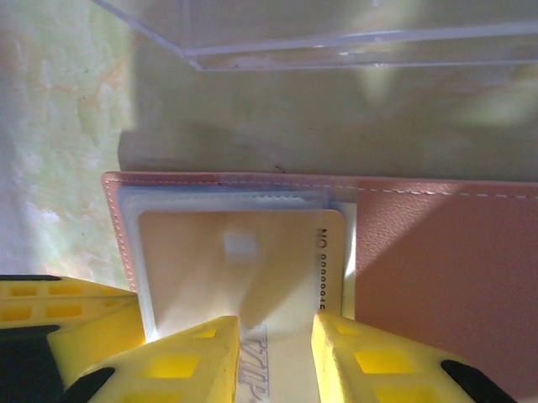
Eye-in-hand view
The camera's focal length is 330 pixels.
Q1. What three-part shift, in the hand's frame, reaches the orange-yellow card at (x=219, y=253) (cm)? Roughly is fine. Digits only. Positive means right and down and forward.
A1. (-2, -2, 2)

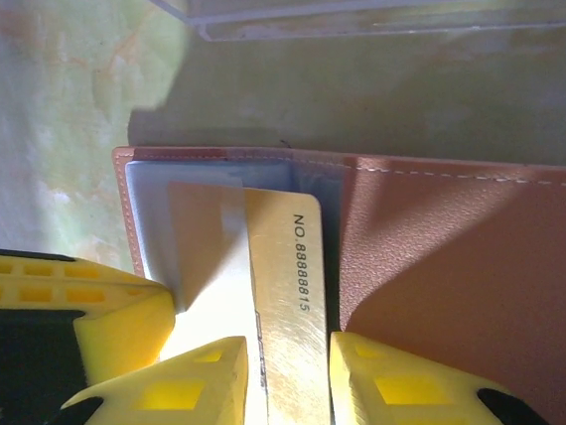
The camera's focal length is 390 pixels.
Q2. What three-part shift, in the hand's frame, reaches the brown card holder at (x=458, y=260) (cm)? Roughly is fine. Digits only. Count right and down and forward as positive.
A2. (3, -3, -1)

